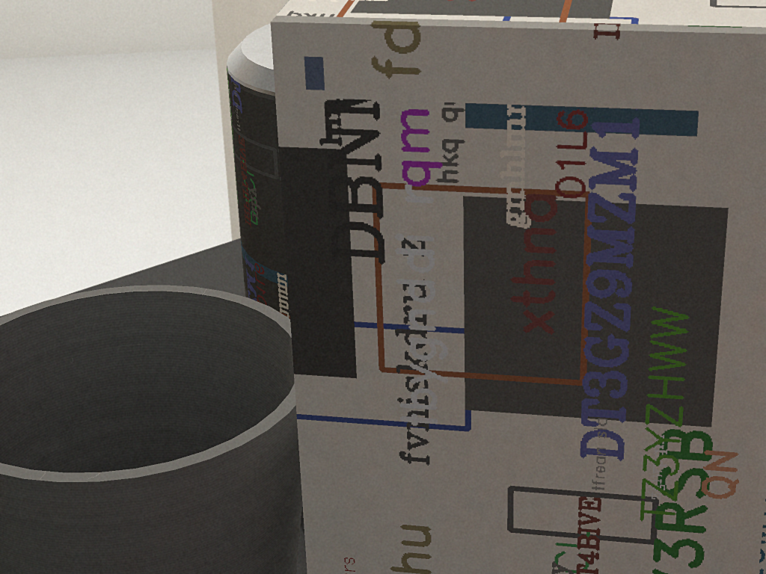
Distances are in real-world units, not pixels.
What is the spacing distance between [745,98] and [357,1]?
0.062 meters

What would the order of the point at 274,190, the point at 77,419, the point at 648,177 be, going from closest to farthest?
the point at 648,177, the point at 77,419, the point at 274,190

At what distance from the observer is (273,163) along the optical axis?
382 millimetres

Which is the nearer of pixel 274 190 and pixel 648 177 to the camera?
pixel 648 177

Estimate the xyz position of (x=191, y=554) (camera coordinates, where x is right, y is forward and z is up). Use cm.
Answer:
(-3.6, 28.2, -5.0)

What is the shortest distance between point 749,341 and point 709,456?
0.023m

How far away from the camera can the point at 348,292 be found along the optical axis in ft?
0.832

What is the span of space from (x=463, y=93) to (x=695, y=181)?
3.8 centimetres

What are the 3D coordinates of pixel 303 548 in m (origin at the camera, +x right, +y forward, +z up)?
(-0.021, 0.401, -0.070)

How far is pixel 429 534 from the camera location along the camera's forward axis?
10.74 inches

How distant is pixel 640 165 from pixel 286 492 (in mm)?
105

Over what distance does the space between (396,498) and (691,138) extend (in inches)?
3.36

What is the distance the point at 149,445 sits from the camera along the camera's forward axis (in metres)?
0.346

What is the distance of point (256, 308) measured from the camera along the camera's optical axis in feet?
1.067

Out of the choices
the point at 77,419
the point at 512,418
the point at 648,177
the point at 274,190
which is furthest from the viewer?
the point at 274,190

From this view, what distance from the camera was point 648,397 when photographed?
0.252 m

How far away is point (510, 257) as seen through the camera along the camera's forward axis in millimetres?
245

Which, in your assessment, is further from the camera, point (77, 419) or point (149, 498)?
point (77, 419)

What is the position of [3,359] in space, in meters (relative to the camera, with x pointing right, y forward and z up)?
(-0.081, 0.324, -0.016)

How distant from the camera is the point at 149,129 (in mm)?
3101

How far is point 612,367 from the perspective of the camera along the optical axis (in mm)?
251

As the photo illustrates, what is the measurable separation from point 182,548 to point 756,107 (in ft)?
0.432

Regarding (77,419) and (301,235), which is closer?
(301,235)
